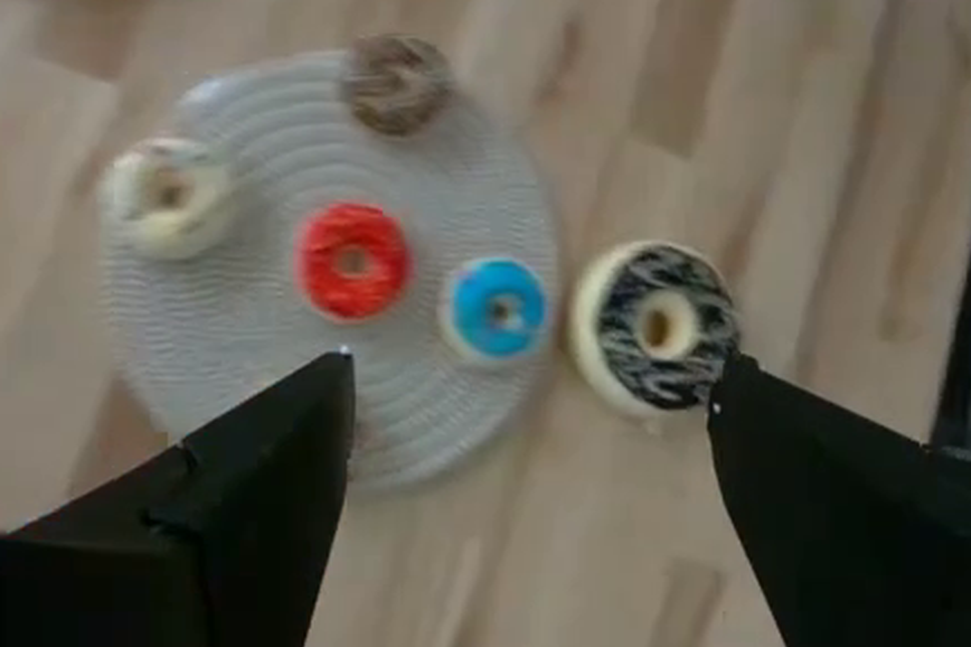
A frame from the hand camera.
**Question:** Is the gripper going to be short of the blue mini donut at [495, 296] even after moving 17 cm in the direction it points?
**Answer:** yes

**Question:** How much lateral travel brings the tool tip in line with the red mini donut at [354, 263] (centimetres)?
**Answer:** 6.4 cm to the left

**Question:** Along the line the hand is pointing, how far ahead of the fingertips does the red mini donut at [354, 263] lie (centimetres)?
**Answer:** 19.8 cm

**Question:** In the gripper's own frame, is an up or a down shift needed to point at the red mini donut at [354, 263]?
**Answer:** down

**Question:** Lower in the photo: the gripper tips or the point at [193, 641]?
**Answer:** the point at [193, 641]

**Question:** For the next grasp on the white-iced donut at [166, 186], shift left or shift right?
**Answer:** left

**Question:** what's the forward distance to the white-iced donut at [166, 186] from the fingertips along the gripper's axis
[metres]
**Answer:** 0.192 m

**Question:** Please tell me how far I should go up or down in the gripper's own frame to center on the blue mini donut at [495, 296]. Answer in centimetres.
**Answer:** 6.9 cm down

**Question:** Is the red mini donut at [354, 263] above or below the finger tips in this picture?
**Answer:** above

